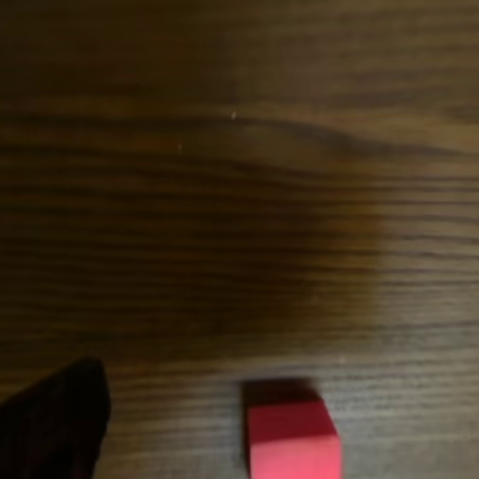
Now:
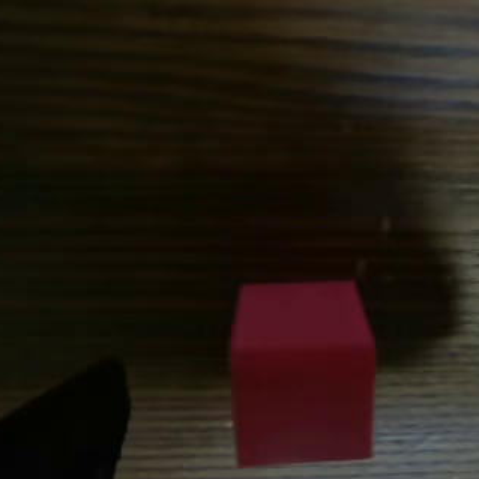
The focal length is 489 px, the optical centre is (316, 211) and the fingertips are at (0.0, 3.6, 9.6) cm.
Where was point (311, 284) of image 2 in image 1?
[294, 405]
